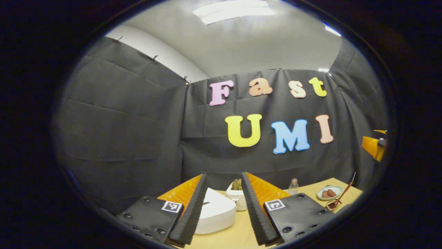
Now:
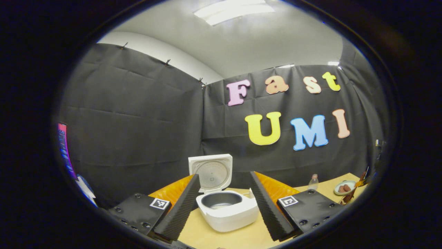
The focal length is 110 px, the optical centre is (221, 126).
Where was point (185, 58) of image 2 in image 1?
[174, 55]
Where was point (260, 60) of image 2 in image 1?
[249, 62]
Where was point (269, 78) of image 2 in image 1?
[254, 80]
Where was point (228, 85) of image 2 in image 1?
[211, 85]
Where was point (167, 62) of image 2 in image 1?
[154, 58]
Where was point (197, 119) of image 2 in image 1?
[177, 118]
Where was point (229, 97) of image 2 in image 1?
[211, 97]
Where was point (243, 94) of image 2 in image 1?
[226, 94]
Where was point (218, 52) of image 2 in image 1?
[208, 51]
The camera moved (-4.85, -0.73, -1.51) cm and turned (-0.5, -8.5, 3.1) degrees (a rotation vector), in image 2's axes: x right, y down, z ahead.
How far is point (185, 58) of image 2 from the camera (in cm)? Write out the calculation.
Match in image 1: (174, 55)
Lens distortion: too large to triangulate
Depth by eye ≈ 206.8 cm
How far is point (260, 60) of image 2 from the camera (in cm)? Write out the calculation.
Match in image 1: (249, 62)
Lens distortion: too large to triangulate
Depth by eye ≈ 215.2 cm
